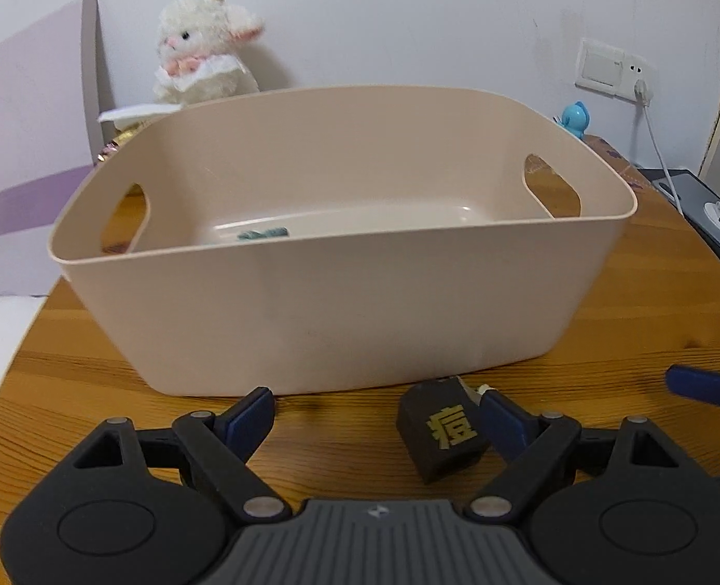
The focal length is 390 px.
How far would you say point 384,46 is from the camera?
1.617 ft

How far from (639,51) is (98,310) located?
2.608ft

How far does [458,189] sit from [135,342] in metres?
0.29

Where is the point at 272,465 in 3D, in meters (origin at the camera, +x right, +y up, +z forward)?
(-0.047, -0.091, 0.187)

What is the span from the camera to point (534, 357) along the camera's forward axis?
22.2cm

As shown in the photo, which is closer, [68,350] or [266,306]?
[266,306]

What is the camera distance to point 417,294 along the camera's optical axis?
15.3cm

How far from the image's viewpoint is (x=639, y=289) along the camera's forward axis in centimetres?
28.0

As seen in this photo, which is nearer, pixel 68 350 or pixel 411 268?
pixel 411 268

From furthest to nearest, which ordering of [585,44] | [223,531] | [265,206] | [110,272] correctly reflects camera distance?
1. [585,44]
2. [265,206]
3. [110,272]
4. [223,531]

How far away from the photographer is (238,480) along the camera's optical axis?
68 mm

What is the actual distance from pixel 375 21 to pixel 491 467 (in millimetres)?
566

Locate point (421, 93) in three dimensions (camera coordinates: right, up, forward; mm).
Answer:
(48, 161, 282)

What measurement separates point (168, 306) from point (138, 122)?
359 millimetres

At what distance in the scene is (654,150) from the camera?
573mm

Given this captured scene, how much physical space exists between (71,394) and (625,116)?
859mm

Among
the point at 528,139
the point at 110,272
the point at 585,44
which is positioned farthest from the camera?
the point at 585,44

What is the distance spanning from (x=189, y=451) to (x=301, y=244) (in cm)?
7.4

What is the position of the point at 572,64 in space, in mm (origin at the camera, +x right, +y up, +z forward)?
(342, 379, 485)

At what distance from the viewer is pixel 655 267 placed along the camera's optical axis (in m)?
0.30

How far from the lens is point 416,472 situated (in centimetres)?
18.3

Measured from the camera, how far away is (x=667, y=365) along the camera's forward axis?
220 mm

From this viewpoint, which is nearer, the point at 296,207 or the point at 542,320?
the point at 542,320
